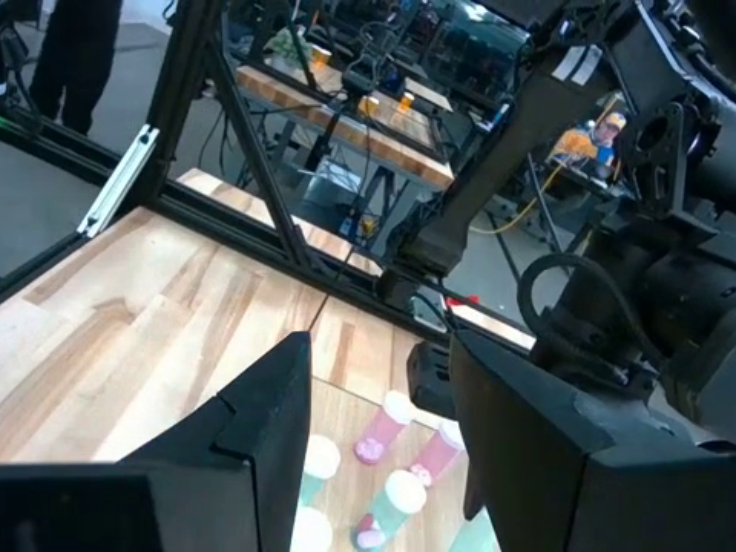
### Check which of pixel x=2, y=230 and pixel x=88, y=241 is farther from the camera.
pixel x=2, y=230

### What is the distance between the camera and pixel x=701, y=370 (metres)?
0.193 metres

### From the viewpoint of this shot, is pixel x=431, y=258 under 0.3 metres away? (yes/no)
no

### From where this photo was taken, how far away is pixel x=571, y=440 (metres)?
0.066 metres

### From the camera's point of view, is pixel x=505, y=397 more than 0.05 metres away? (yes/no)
yes

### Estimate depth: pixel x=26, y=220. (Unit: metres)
1.796 metres

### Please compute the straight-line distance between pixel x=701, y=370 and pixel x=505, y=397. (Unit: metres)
0.150 metres

